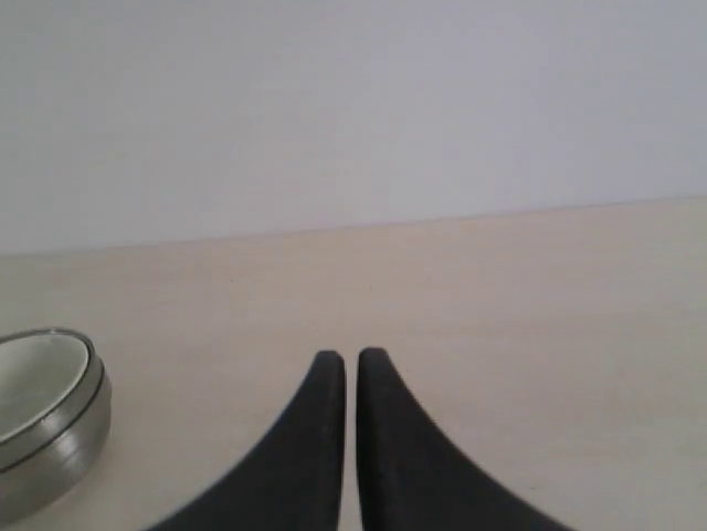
In the actual world, the spot at (568, 199) is how far from the spot at (446, 146)? Answer: 16.2 centimetres
In the actual world, the spot at (96, 219) is how far from the spot at (517, 181)? Answer: 55.3 centimetres
In the actual world, the spot at (412, 92) is how far from the spot at (472, 381)? Answer: 34.0 centimetres
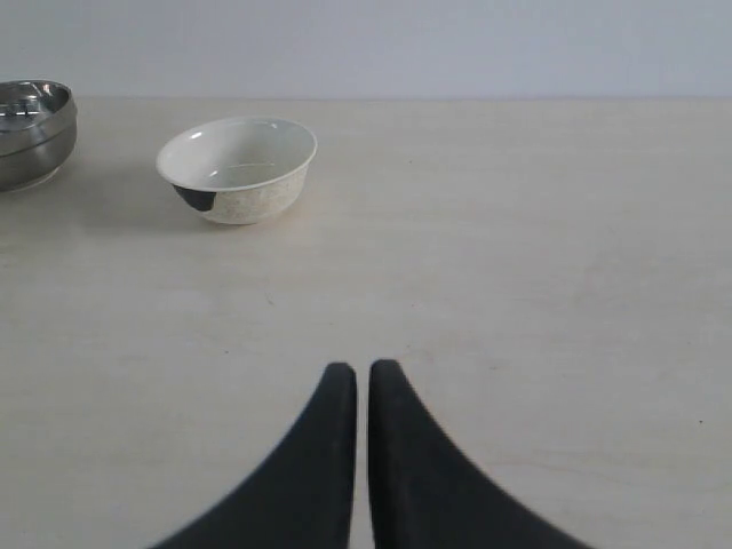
In the actual world, the spot at (44, 124) is how far from the spot at (604, 101)? Answer: 56.1 centimetres
In the actual world, the spot at (55, 22) is how far from the spot at (597, 390)? Answer: 66.2 centimetres
In the actual world, the spot at (268, 23) is how far from the spot at (241, 359)? Answer: 41.2 centimetres
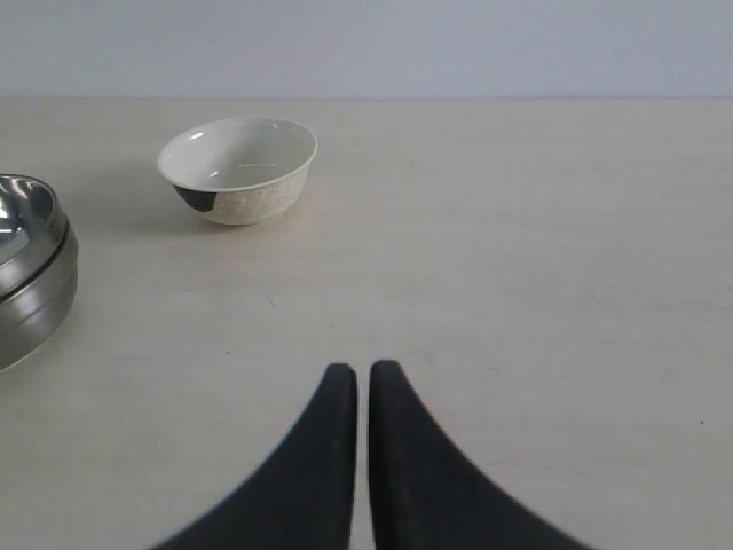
In the actual world, the spot at (504, 157) is how far from the spot at (280, 486)? Answer: 50.0 centimetres
In the actual world, the spot at (584, 390) is how far from the spot at (402, 352)? Answer: 10.5 centimetres
In the actual world, the spot at (482, 345) is how far from the spot at (691, 505)? Answer: 13.0 centimetres
